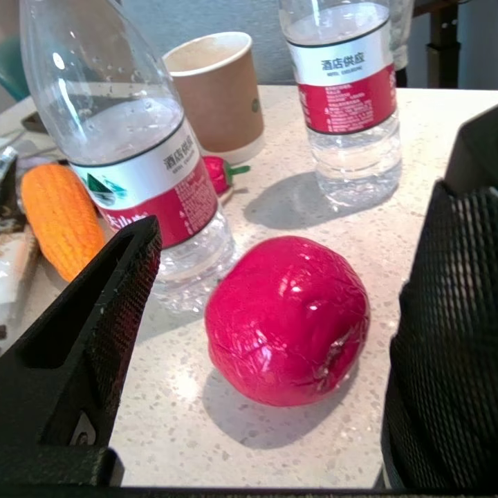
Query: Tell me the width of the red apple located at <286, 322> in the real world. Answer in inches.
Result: Roughly 2.8 in.
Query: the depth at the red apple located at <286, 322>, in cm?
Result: Maybe 18.9 cm.
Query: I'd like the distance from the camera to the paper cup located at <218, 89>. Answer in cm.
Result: Close to 35.9 cm.
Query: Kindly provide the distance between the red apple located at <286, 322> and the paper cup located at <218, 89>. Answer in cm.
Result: The distance is about 24.1 cm.
